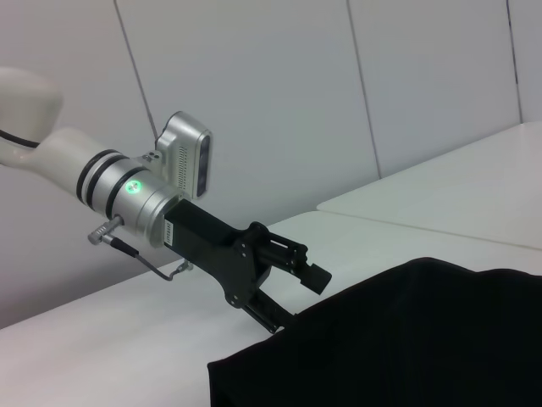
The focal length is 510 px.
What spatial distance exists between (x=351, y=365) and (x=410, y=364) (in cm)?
4.5

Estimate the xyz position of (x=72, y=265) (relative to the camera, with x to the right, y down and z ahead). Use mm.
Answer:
(-307, 92, 778)

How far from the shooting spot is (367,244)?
649mm

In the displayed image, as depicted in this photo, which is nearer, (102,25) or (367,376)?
(367,376)

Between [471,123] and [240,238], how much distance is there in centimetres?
80.2

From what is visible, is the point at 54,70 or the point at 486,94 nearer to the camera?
the point at 54,70

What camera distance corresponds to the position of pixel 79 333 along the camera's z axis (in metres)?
0.599

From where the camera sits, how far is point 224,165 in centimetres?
85.5

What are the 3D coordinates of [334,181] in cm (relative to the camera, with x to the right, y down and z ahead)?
(10.7, -4.3, 95.1)

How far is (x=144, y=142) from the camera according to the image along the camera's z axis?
795 mm

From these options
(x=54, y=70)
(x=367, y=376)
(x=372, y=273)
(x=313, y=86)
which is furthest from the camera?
(x=313, y=86)

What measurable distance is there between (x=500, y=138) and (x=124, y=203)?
0.863 metres

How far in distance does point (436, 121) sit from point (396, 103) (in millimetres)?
107

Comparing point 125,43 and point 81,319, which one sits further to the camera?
point 125,43

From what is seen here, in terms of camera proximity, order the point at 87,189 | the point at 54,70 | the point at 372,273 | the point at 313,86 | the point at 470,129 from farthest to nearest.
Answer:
the point at 470,129, the point at 313,86, the point at 54,70, the point at 372,273, the point at 87,189

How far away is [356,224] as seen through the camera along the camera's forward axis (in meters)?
0.745

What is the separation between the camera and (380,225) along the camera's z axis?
713 mm

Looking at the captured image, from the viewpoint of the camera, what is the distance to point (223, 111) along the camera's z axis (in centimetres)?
84.0

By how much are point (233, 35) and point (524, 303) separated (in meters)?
0.601

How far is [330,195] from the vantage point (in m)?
0.951

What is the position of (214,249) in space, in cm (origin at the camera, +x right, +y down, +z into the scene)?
(-5.3, 3.8, 43.9)

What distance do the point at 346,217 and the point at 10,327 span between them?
1.610 feet

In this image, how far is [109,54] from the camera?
2.475 feet
